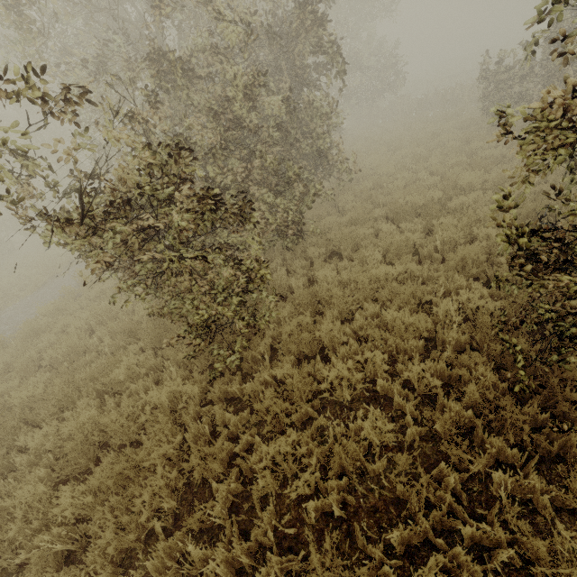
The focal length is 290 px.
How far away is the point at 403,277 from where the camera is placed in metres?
6.05

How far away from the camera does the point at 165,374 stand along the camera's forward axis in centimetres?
555

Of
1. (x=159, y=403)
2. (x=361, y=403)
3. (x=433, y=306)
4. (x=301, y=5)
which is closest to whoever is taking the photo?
(x=361, y=403)

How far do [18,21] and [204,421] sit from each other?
30.3ft

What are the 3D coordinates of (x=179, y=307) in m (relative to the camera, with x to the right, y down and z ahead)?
(-1.60, 0.29, 4.26)

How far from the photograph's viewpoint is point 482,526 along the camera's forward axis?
2564mm

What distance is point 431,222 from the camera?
7484 millimetres

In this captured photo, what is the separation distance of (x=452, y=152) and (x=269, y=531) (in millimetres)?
13758

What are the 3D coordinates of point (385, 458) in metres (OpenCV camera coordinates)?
(1.17, 2.06, 3.50)

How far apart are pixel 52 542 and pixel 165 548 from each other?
1.61 m

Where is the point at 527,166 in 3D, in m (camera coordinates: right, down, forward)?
(1.75, -0.89, 2.10)

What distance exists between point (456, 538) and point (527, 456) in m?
1.21

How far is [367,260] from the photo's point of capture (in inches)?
275

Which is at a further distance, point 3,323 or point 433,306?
point 3,323

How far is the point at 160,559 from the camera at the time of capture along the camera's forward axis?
9.98 ft

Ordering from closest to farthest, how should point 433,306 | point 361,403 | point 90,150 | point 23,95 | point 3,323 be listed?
point 23,95 < point 90,150 < point 361,403 < point 433,306 < point 3,323

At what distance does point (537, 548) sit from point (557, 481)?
35.1 inches

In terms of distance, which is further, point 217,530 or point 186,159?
point 217,530

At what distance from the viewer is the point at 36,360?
6.85 m

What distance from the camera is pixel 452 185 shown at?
28.8 ft

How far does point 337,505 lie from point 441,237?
5567 millimetres

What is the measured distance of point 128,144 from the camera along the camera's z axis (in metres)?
2.49

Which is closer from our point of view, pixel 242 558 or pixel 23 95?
pixel 23 95
